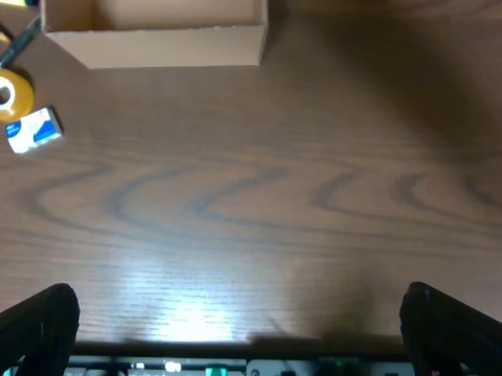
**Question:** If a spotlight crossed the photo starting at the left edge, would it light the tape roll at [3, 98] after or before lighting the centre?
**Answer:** Before.

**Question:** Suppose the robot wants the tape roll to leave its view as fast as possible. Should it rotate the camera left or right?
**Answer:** Right.

